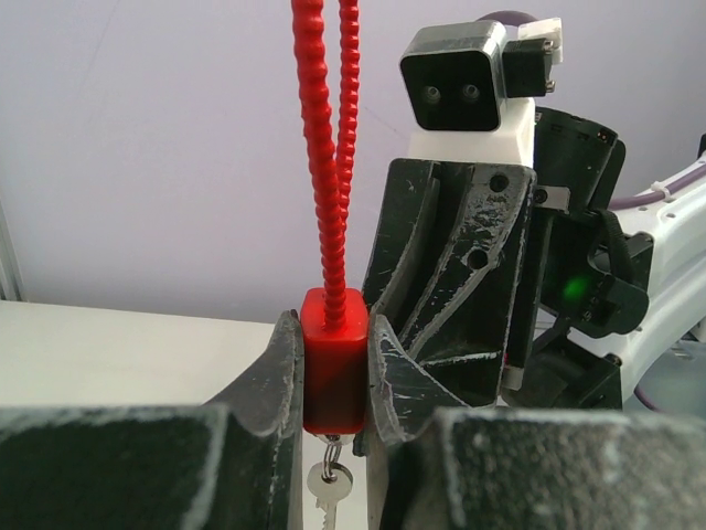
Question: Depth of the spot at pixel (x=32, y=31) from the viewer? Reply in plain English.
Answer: Roughly 24.2 inches from the viewpoint.

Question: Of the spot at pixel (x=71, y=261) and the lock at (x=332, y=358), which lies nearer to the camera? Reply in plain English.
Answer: The lock at (x=332, y=358) is nearer.

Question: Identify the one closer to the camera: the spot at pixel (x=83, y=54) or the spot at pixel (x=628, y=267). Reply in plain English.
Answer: The spot at pixel (x=628, y=267), by the look of it.

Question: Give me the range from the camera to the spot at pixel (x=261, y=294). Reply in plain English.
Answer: I'd estimate 29.2 inches.

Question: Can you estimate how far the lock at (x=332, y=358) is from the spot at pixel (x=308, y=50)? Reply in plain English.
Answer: Just about 2.8 inches.

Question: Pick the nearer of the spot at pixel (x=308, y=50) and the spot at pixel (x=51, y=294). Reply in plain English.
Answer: The spot at pixel (x=308, y=50) is closer to the camera.

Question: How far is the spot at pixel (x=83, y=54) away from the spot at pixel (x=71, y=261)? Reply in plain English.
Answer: 12.3 inches

